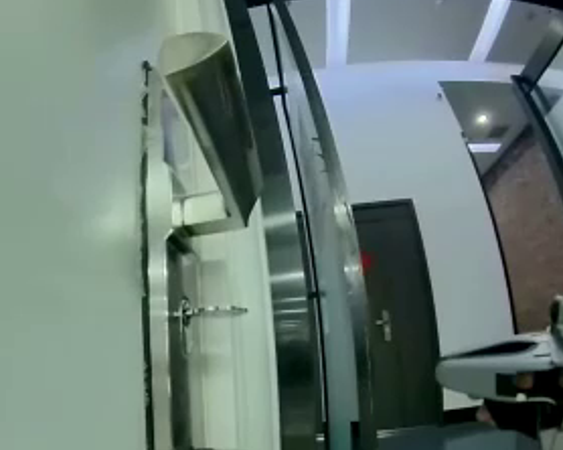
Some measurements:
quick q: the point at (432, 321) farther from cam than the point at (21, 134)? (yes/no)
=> Yes
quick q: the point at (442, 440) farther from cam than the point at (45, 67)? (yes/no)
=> Yes
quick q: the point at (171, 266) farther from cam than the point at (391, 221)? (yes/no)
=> No
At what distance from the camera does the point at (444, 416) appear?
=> Roughly 8.6 feet from the viewpoint.
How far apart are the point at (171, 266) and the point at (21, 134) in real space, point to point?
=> About 0.4 feet, straight-line.
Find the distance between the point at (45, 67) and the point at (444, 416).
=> Estimated: 11.8 feet.
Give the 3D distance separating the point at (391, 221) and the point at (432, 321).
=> It's about 3.6 feet.
